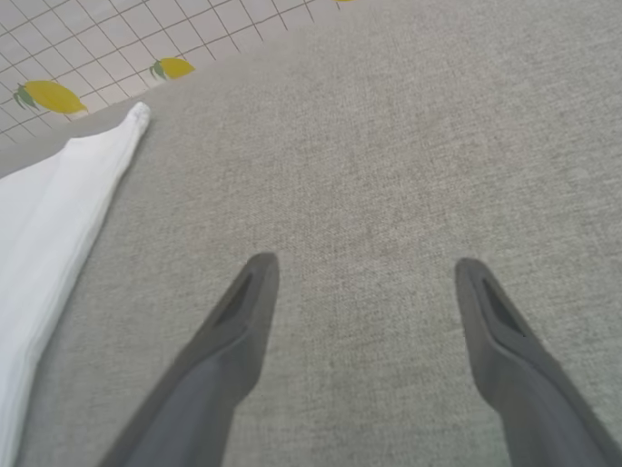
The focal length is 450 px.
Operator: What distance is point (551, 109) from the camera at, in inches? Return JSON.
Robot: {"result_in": 6.0}
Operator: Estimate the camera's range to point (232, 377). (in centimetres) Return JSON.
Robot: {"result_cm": 8.3}
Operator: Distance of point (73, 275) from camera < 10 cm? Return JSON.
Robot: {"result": false}
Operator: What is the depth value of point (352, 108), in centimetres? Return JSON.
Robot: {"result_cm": 20.2}
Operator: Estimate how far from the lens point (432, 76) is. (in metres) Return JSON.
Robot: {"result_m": 0.193}
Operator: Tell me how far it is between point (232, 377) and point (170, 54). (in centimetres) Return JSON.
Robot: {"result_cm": 86.0}
